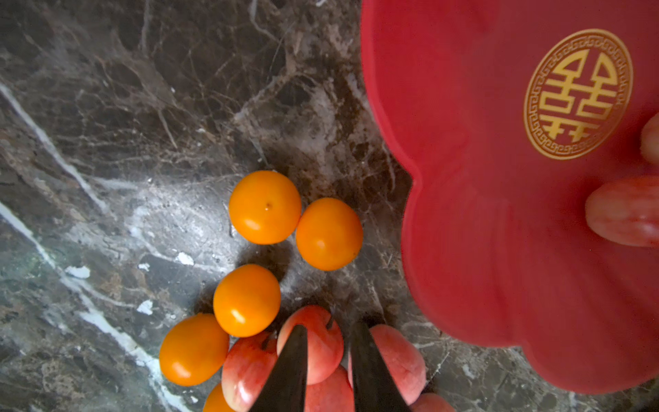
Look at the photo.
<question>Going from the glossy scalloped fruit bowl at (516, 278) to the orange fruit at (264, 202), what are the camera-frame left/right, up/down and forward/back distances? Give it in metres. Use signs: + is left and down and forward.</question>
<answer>(0.122, -0.036, -0.019)</answer>
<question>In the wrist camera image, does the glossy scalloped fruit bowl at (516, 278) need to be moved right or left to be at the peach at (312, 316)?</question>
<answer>left</answer>
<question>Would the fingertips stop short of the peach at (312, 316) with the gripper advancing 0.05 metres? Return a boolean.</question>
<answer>false</answer>
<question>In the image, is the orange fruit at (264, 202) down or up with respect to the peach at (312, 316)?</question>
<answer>up</answer>
